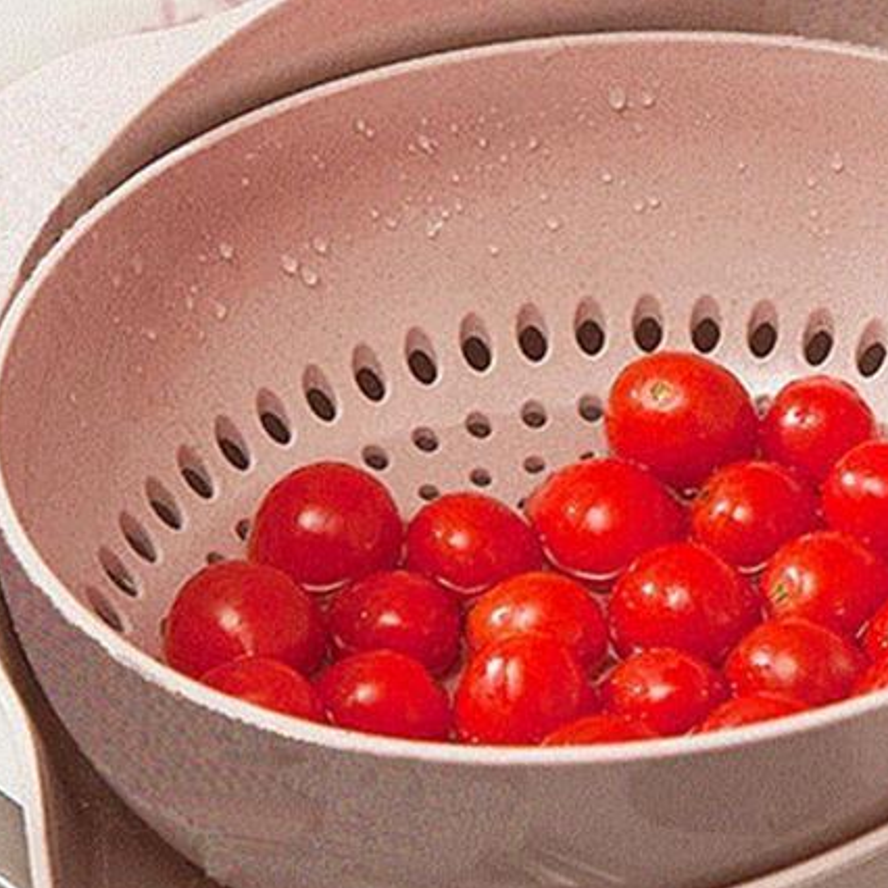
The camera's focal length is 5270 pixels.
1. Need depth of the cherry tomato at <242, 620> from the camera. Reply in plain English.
The camera is separated from the cherry tomato at <242, 620> by 94.6 centimeters.
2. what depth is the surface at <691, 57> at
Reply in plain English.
From the lens, the surface at <691, 57> is about 99.5 centimeters away.
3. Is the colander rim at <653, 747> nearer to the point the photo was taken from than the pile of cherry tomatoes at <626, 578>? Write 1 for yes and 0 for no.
1
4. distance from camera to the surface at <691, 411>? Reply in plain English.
The camera sees the surface at <691, 411> at a depth of 98.8 centimeters.
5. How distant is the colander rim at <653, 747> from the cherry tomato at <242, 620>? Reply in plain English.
Measured point to point, the cherry tomato at <242, 620> and the colander rim at <653, 747> are 15.4 centimeters apart.
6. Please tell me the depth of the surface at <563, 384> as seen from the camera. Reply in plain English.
From the lens, the surface at <563, 384> is about 101.7 centimeters away.
